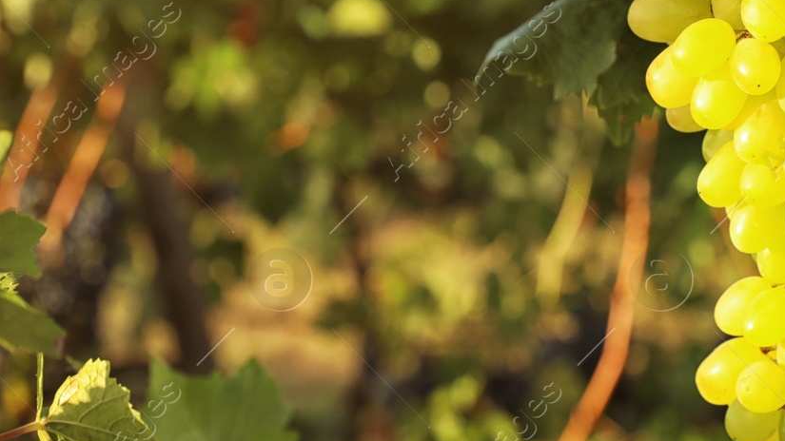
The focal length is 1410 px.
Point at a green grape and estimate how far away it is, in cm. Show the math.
Location: (666, 11)
Opposite edges: (630, 24), (707, 0)
Apparent span = √((707 - 630)² + (24 - 0)²) = 81 px
Physical span ≈ 2.4 cm
Depth = focal length × physical span / apparent span = 1410 × 2.4 / 81 = 41.8 cm
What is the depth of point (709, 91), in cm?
39.2
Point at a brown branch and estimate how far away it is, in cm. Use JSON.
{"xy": [618, 304], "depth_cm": 107.4}
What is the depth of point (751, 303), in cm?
40.0
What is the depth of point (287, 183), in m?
1.349
